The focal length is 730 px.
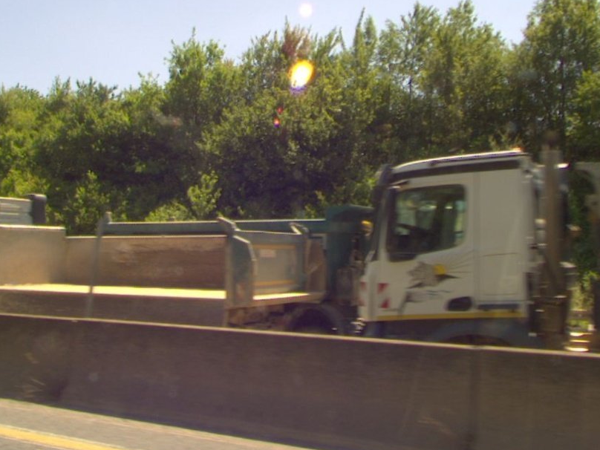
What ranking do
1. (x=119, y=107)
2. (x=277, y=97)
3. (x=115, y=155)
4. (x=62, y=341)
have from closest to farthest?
(x=62, y=341) → (x=277, y=97) → (x=115, y=155) → (x=119, y=107)

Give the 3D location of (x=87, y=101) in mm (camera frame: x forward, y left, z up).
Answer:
(44058, 13110, 7316)

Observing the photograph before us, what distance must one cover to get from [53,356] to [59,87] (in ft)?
159

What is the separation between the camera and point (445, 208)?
27.4ft

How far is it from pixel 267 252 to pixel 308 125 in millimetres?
23409

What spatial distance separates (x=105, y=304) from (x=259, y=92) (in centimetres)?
3045

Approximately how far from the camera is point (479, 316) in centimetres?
808

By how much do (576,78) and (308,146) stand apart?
12121 millimetres

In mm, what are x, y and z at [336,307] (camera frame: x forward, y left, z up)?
(13927, -669, -1503)

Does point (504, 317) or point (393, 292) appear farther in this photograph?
point (393, 292)

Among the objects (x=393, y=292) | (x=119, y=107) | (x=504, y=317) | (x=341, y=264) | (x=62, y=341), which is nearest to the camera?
(x=62, y=341)

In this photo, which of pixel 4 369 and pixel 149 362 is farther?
pixel 4 369

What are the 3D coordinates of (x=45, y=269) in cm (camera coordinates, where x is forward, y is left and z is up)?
(1524, 548, -92)

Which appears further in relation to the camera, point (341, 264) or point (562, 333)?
point (341, 264)

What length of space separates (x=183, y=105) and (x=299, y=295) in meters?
30.1

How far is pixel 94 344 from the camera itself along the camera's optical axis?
7081 millimetres

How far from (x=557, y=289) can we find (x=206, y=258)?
7.61 m

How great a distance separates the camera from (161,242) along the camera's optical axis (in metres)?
14.7

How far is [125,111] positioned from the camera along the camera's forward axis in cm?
4444

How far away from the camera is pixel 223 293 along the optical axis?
12.7 metres

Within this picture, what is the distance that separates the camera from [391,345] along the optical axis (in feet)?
18.7

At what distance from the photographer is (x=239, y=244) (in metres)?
10.9

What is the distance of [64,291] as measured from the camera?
41.6 feet
